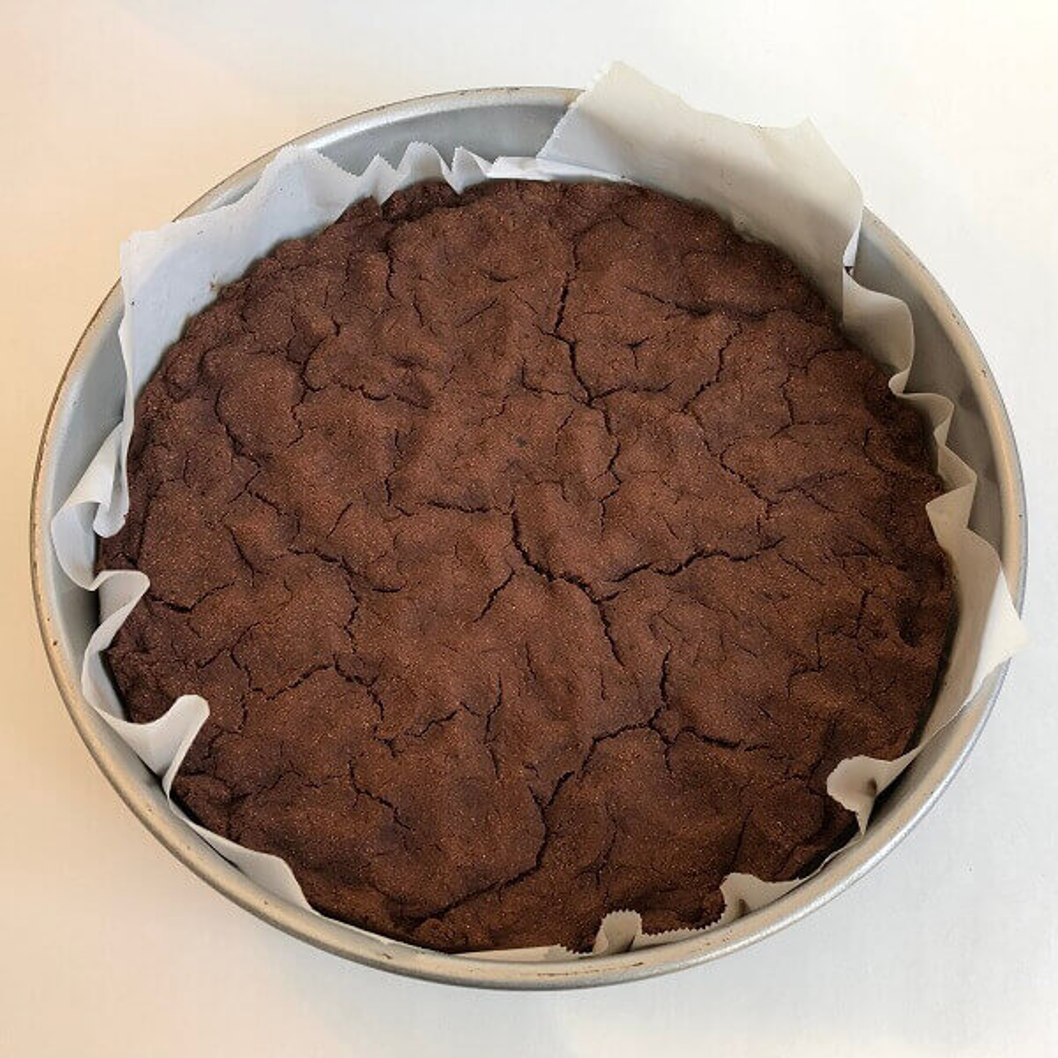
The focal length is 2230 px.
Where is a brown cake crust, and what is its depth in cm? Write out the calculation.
Pixel: (524, 563)
Edge pixels: (108, 542), (947, 591)
Size in pixels = √((947 − 108)² + (591 − 542)²) = 840 px
Physical size ≈ 21.0 cm
Depth = focal length × physical size / size in pixels = 2230 × 21.0 / 840 = 55.8 cm
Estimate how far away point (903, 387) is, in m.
0.58
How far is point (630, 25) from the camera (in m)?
0.69
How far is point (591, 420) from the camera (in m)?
0.57
